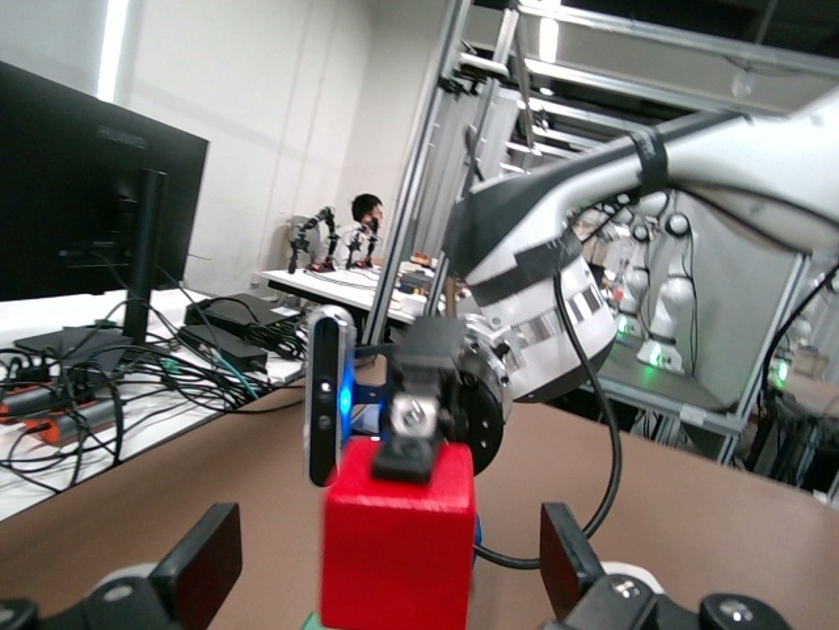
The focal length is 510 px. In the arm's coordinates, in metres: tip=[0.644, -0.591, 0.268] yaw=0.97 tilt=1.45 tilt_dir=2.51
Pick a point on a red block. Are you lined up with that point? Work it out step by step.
Red block: at (397, 538)
Spot straight below the gripper: (390, 516)
Offset right in the image ≈ 0.004 m
Offset up in the image ≈ -0.002 m
Image right, in the arm's axes = (cos(yaw), sin(yaw)) = (cos(0.97), sin(0.97)) = (0.565, 0.825)
Image up, in the arm's axes = (-sin(yaw), cos(yaw)) = (-0.825, 0.565)
Move = offset right × image right + offset up × image up = 0.004 × (0.565, 0.825) + (-0.002) × (-0.825, 0.565) = (0.004, 0.002) m
New position = tip + move = (0.644, -0.591) + (0.004, 0.002) = (0.648, -0.589) m
Distance to move = √(0.004² + 0.002²) = 0.004 m
Lined up (within 0.02 m)? 0.004 < 0.02, so yes
